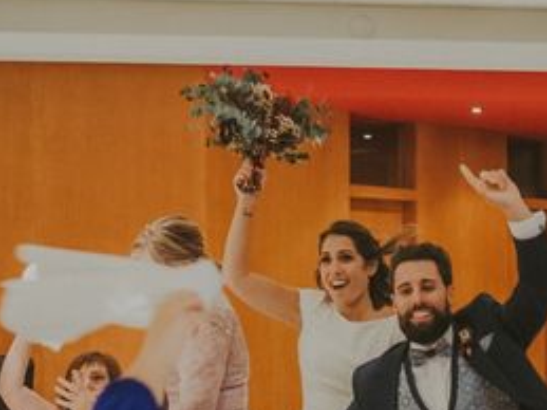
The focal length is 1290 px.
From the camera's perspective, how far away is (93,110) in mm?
8946

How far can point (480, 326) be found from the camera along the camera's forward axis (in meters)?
3.67

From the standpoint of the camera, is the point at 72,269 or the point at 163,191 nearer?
the point at 72,269

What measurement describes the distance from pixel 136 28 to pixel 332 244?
4.45m

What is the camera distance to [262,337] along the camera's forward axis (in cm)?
942

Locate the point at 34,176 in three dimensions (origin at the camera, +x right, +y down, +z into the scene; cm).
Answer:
(-163, -19, 886)

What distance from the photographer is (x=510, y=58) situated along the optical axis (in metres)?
8.73

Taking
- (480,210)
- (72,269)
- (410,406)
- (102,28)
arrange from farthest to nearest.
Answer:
(480,210) → (102,28) → (410,406) → (72,269)

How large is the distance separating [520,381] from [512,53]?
213 inches

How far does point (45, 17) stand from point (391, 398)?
5.32 m

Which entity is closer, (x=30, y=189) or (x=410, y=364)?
(x=410, y=364)

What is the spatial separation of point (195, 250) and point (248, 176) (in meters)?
0.34

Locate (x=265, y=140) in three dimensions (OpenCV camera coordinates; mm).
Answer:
(-30, -227, 4579)

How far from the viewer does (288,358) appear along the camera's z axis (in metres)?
9.50

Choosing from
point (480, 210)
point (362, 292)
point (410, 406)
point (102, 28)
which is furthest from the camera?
point (480, 210)

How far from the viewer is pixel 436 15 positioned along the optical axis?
8600 millimetres

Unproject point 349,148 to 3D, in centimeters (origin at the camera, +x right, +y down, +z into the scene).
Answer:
(62, -45, 1056)

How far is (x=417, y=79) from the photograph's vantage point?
354 inches

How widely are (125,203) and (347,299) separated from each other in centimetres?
477

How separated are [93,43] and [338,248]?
178 inches

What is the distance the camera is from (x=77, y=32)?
330 inches

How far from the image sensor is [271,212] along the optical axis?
9.50 m

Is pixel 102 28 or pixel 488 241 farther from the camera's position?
pixel 488 241
